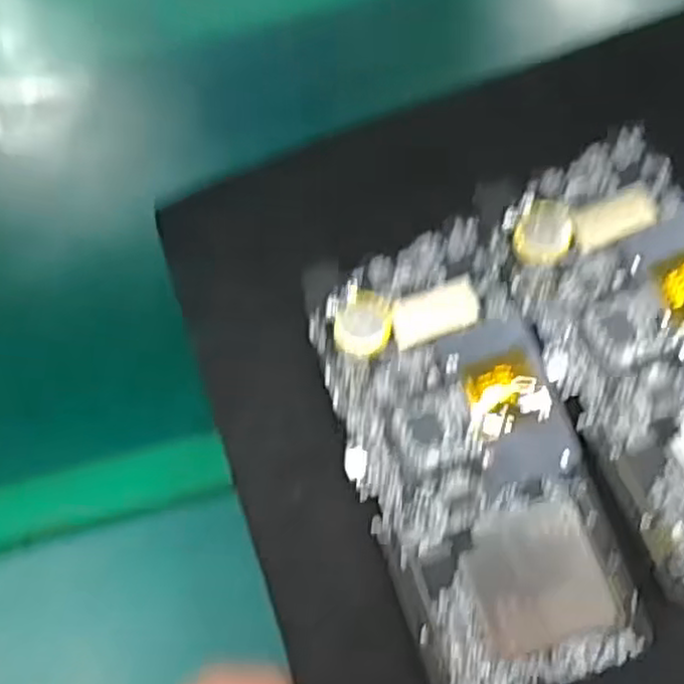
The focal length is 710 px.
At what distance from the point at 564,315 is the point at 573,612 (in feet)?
0.325

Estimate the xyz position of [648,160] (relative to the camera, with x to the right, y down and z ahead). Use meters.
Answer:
(0.116, -0.068, 0.257)

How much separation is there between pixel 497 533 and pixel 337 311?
0.311 feet

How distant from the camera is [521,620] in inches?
9.12

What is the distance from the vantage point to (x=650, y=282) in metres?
0.247

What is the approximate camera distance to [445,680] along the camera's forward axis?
0.764 ft

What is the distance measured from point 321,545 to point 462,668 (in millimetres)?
60

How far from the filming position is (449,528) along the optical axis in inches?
9.54

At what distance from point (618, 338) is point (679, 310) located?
0.024m

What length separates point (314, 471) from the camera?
0.840 ft

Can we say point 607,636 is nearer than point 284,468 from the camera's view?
Yes

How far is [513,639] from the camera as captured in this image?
0.758ft

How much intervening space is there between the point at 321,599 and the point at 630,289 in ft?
0.500

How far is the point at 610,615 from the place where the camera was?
0.749 feet

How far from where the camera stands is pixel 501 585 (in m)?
0.234

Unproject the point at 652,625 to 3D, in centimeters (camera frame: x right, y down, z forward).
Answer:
(10.1, 9.2, 22.8)

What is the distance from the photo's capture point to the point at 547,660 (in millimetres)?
230

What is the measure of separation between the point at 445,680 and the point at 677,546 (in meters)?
0.087

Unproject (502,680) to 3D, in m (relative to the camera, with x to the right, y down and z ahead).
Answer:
(0.052, 0.108, 0.230)
